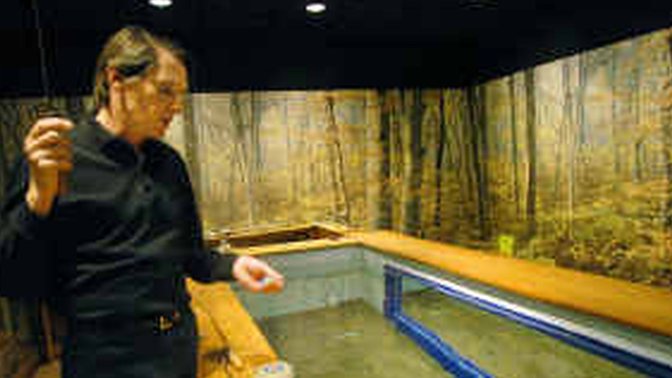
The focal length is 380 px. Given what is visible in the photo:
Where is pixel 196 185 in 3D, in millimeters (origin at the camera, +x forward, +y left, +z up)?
(4294, 1564, 37)

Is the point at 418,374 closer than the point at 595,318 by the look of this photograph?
No

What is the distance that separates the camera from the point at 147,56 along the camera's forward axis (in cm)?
88

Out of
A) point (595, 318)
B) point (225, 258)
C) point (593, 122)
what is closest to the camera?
point (225, 258)

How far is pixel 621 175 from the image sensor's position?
126 inches

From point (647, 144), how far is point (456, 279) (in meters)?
1.98

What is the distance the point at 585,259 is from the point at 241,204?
3657 millimetres

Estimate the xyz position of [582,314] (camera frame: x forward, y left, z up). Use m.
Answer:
(1.86, -1.22, -0.62)

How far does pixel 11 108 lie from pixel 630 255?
565 cm

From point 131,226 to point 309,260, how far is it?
109 inches

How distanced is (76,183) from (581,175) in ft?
13.2

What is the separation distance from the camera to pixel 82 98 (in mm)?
3805

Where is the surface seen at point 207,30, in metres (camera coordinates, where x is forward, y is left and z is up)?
(3.48, 1.18, 1.46)

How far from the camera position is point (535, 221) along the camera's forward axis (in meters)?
4.20

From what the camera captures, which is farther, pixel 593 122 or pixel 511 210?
pixel 511 210

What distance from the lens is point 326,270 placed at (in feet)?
12.0

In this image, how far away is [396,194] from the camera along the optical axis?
194 inches

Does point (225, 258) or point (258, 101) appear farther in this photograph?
point (258, 101)

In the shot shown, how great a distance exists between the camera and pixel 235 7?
3024 mm

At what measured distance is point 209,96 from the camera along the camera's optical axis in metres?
4.23

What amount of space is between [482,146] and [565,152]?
4.10ft

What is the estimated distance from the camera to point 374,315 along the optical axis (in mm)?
3503

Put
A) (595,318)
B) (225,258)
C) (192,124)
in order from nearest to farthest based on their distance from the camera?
(225,258), (595,318), (192,124)
